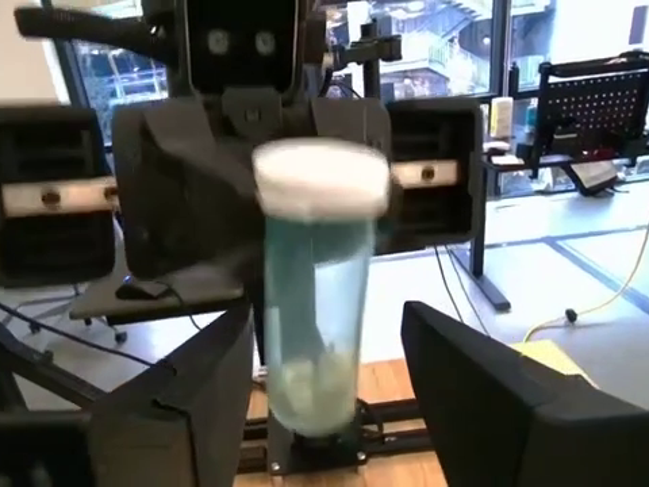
Can you tell me whether the spot at (x=500, y=328) or the spot at (x=536, y=210) is closer to the camera? Tell me briefly. Answer: Closer: the spot at (x=500, y=328)
Can you tell me whether the spot at (x=518, y=283) or the spot at (x=57, y=242) is closer to the camera? Tell me briefly. Answer: Closer: the spot at (x=57, y=242)
Can you tell me whether the spot at (x=464, y=428) or the spot at (x=284, y=451) is closer to the camera? Tell me briefly. Answer: Closer: the spot at (x=464, y=428)
How far away from the viewer does the spot at (x=27, y=307) sit? Round it. Tell me briefly. Answer: It's 2.7 meters away.
I'm wondering how far the spot at (x=464, y=428) is from the spot at (x=500, y=328). Round it. Tell me briefly. Answer: Just about 2.3 meters.
distance from the spot at (x=57, y=242) to the spot at (x=284, y=451)? Round it. Tell me briefly. Answer: Around 0.5 meters.
What is the Euclidean distance between the spot at (x=518, y=283) and the spot at (x=536, y=210)? Round it. Tell me briefly. Answer: That's roughly 1.2 meters.
